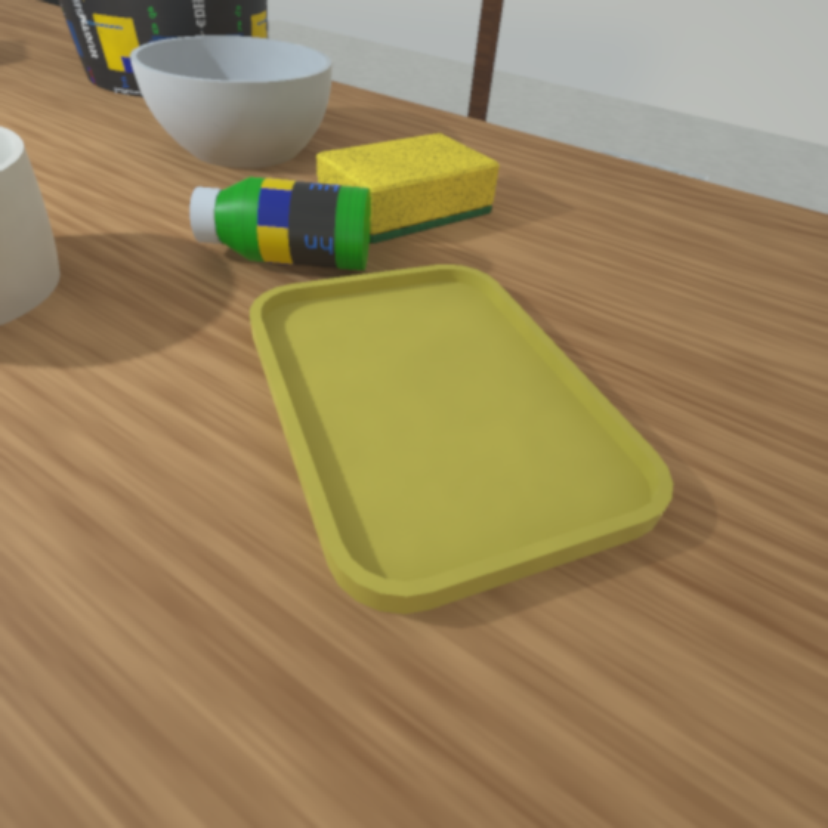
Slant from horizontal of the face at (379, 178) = 1 deg
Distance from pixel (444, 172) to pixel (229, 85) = 15.4 centimeters
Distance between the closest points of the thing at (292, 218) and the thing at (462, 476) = 0.9 centimeters
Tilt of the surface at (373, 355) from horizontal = 0 deg
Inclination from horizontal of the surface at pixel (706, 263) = 0 deg
